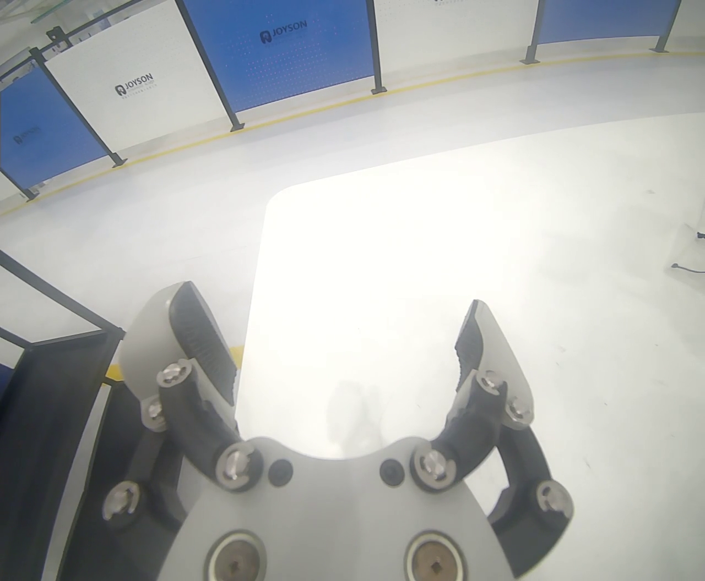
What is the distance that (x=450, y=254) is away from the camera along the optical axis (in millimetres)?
310

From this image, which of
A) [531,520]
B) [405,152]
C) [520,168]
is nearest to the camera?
[531,520]

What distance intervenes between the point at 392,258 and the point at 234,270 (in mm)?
1271

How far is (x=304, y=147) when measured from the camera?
209.9 cm

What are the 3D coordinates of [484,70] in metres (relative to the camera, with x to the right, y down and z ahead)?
(1.336, -2.077, 2.340)

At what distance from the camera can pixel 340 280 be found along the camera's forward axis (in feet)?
1.06

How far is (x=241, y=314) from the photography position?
1.23 metres

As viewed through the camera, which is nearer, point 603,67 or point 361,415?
point 361,415

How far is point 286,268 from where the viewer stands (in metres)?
0.35

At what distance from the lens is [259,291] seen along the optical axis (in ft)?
1.11

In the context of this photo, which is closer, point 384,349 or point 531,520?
point 531,520

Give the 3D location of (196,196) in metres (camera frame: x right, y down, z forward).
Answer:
(-1.120, -0.721, 1.988)

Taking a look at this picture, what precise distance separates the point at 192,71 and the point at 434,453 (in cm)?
327.4

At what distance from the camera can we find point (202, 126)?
2.68 meters

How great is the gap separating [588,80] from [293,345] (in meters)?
3.19

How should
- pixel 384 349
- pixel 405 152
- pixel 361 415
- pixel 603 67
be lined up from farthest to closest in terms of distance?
pixel 603 67 > pixel 405 152 > pixel 384 349 > pixel 361 415

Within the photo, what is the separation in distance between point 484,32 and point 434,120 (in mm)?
1178

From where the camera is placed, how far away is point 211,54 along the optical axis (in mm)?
2154

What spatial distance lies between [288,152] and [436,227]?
211.5cm

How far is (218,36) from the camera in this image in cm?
205.7

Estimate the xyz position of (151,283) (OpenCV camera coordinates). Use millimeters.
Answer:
(-1118, -43, 1507)

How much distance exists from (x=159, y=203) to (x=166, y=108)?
122.7cm
